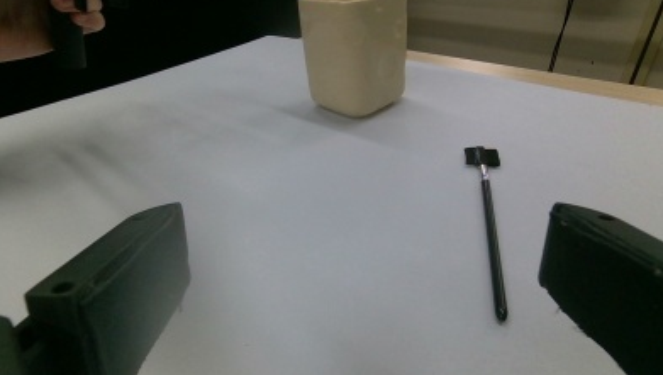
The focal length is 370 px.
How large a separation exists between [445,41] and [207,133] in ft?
4.61

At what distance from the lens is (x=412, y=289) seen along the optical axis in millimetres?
198

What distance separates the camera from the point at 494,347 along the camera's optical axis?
0.551 ft

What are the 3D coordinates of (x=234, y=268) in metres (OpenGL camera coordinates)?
(-0.059, -0.050, -0.223)

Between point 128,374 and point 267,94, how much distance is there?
42.2 centimetres

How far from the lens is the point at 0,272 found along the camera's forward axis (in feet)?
0.79

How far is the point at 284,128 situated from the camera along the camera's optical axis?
0.37 m

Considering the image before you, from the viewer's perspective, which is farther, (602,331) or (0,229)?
(0,229)

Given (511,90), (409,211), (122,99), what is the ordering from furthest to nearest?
(122,99) → (511,90) → (409,211)

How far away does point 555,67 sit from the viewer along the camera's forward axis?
132.1 centimetres

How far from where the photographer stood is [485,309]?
18.4cm

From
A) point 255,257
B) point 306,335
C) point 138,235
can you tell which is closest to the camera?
point 138,235

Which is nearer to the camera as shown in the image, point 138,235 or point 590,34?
point 138,235

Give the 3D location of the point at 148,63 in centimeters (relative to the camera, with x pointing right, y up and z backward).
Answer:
(-37.2, 25.1, -74.3)

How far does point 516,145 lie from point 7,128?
570 millimetres

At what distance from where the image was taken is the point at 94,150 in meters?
0.37

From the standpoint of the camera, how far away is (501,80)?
41.7 cm

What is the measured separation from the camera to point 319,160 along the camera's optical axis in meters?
0.32

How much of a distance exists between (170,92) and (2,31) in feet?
0.68

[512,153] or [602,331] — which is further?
[512,153]

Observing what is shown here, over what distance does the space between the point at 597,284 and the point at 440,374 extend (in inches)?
4.20

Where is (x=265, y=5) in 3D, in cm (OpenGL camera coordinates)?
(-16.1, 44.0, -89.3)

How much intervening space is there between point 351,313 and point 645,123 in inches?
12.17
